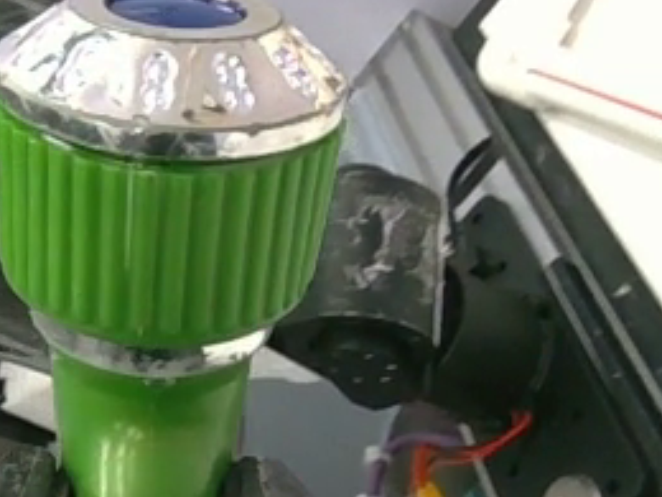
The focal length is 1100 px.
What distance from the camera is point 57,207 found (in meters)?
0.108

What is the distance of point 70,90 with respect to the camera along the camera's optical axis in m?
0.104

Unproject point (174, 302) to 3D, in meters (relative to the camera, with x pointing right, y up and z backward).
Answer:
(-0.016, -0.005, -0.111)

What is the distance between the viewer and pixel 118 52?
0.106 meters

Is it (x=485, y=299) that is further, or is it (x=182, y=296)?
(x=485, y=299)

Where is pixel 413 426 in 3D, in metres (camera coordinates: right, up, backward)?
(0.041, -0.093, -0.581)

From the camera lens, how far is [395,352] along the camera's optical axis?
448mm

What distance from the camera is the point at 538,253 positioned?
22.24 inches

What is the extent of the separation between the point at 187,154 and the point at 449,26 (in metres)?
0.654

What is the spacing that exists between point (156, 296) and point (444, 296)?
390 millimetres

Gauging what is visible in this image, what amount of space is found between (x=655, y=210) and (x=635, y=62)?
3.39 inches

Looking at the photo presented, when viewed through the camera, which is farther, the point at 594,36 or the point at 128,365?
the point at 594,36

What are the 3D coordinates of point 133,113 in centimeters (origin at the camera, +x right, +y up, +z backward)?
(-1.9, 1.3, -10.3)

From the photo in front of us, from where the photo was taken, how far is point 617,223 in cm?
53.2

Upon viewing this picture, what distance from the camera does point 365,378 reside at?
462mm

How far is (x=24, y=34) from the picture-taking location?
0.363 feet

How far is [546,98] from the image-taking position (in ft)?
1.885

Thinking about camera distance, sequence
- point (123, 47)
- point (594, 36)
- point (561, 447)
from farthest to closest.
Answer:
point (594, 36), point (561, 447), point (123, 47)

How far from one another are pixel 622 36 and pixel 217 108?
0.504 metres

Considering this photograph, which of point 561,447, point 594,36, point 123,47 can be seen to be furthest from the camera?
point 594,36

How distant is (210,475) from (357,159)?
605mm

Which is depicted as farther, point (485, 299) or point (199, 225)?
point (485, 299)

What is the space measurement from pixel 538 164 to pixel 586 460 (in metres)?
0.173
